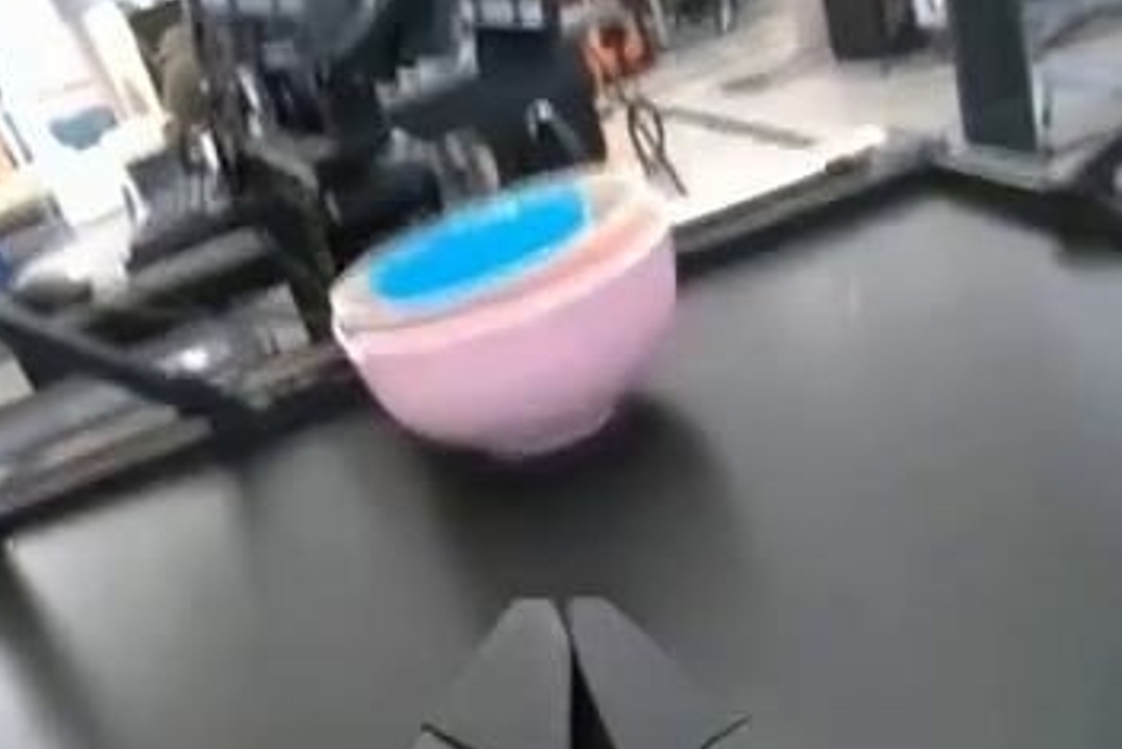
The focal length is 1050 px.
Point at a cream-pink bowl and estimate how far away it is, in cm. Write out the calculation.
Pixel: (502, 368)
Edges: (363, 381), (675, 268)
Apparent size = √((675 − 363)² + (381 − 268)²) = 332 px
Actual size ≈ 16.1 cm
Depth = focal length × actual size / apparent size = 1050 × 16.1 / 332 = 50.9 cm
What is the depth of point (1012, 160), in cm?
61.0
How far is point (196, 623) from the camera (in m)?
0.49
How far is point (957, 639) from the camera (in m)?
0.31
